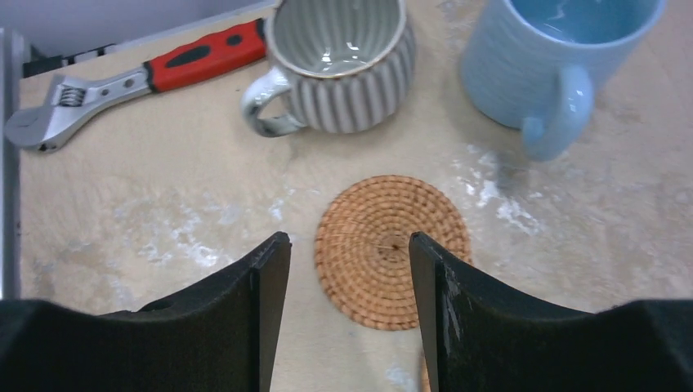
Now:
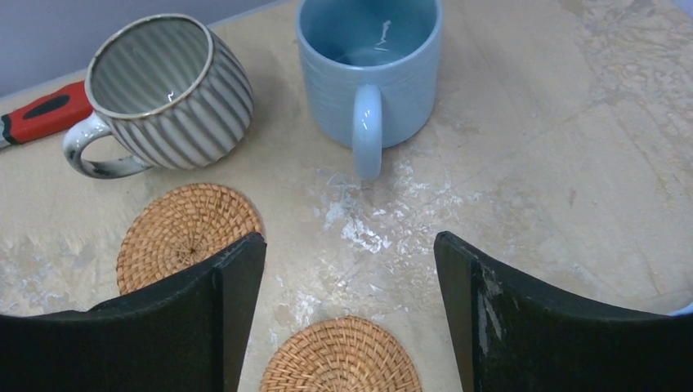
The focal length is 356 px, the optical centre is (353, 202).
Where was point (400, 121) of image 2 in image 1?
hidden
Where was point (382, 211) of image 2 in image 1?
[539, 195]
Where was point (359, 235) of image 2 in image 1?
[515, 216]
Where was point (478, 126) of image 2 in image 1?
[639, 115]
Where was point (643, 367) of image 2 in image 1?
on the gripper
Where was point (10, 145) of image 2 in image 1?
[149, 94]
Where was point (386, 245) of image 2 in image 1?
[544, 229]
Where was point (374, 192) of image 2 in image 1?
[530, 174]
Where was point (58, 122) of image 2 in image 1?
[199, 73]
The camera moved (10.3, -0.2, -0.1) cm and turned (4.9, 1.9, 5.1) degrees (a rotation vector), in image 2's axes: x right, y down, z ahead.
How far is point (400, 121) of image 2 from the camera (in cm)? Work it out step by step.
In image 1: hidden, so can't triangulate
Depth ≈ 24.6 cm
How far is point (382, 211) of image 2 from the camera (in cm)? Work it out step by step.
In image 1: (539, 195)
Lens distortion: small
Without the rotation = (539, 195) rotated by (-4.9, -1.9, -5.1) degrees = (524, 210)
Disparity in x = 524 − 382 = 142 px
Pixels from centre = 524 − 353 = 171 px
Depth = (focal length × move right − pixels from centre × move ahead) ÷ disparity = (356 × 10.3 − 171 × (-0.1)) ÷ 142 = (3666.8 − (-17.1)) ÷ 142 = 3683.9 ÷ 142 = 25.9 cm
